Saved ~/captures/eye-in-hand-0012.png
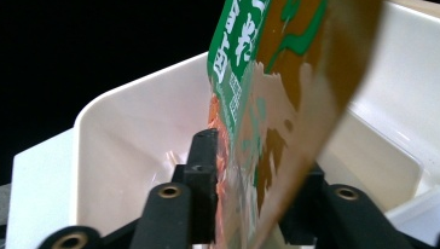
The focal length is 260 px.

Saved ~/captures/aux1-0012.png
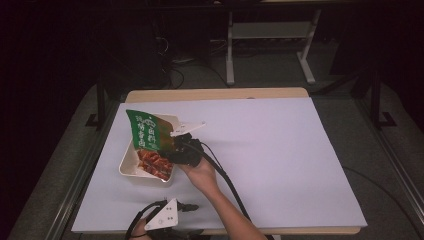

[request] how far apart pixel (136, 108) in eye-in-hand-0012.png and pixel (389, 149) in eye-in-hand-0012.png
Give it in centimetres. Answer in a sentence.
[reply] The Euclidean distance from pixel (136, 108) in eye-in-hand-0012.png to pixel (389, 149) in eye-in-hand-0012.png measures 17cm.
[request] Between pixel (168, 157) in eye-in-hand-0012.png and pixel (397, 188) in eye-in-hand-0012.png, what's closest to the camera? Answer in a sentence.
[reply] Comparing pixel (168, 157) in eye-in-hand-0012.png and pixel (397, 188) in eye-in-hand-0012.png, the smaller distance from the camera belongs to pixel (397, 188) in eye-in-hand-0012.png.
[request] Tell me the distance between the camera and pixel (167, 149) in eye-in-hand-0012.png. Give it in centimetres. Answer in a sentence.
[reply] Pixel (167, 149) in eye-in-hand-0012.png has a depth from the camera of 23cm.
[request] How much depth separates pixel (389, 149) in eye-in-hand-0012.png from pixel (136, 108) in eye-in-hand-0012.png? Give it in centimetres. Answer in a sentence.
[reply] The depth of pixel (136, 108) in eye-in-hand-0012.png minus the depth of pixel (389, 149) in eye-in-hand-0012.png comes out to 5cm.
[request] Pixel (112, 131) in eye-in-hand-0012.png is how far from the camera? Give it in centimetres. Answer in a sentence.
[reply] Looking through the camera, pixel (112, 131) in eye-in-hand-0012.png is about 19cm away.
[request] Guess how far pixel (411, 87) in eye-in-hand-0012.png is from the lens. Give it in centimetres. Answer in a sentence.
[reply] Relative to the camera, pixel (411, 87) in eye-in-hand-0012.png sits at a depth of 20cm.
